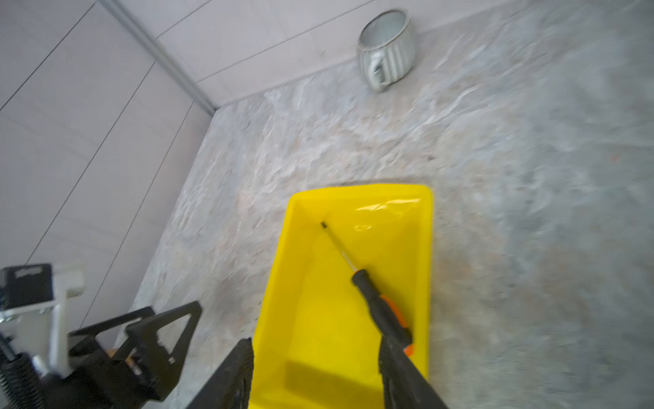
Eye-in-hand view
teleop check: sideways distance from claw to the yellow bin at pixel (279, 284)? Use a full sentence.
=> To be in line with the yellow bin, the fingertips should slide 55 mm left.
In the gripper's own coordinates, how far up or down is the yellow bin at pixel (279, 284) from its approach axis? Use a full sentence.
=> For the arm to point straight at the yellow bin at pixel (279, 284), its up/down shift in gripper coordinates is 124 mm down.
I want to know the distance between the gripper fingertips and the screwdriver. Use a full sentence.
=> The screwdriver is located 192 mm from the end effector's fingertips.
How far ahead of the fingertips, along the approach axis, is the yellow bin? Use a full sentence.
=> The fingertips would draw level with the yellow bin after a forward move of 163 mm.
